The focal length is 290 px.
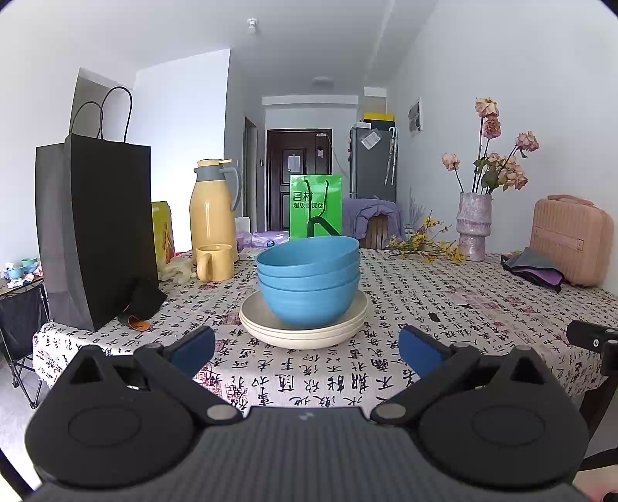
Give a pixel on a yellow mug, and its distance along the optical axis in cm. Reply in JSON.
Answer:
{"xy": [214, 263], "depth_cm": 68.7}

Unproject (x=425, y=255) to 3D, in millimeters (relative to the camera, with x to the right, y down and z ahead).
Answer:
(424, -8, 983)

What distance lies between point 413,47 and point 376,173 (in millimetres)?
1668

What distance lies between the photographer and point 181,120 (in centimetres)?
294.9

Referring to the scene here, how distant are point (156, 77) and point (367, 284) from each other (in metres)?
3.85

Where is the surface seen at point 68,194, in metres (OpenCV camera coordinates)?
(-0.378, -0.099, 0.332)

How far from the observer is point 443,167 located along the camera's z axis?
201.8 cm

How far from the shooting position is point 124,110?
2.93m

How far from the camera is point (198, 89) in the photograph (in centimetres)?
285.9

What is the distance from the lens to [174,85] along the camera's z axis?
285.1 cm

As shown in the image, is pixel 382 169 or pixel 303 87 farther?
pixel 303 87

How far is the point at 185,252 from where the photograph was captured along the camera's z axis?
102.0cm

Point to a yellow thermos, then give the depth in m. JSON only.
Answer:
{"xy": [213, 209], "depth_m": 0.804}

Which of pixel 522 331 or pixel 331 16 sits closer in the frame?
pixel 522 331

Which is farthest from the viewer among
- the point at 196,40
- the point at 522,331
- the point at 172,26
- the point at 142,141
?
the point at 142,141

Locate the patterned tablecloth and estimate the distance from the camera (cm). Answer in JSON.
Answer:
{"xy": [444, 309], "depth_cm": 52.6}

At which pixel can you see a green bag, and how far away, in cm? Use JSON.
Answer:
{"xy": [316, 211], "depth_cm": 96.7}

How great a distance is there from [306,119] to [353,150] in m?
2.07

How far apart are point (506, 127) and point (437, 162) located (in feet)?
3.42

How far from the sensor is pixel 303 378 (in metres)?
0.33

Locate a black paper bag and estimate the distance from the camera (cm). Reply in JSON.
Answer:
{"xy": [97, 232], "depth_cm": 40.5}

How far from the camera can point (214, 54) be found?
9.042 ft

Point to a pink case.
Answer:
[572,239]
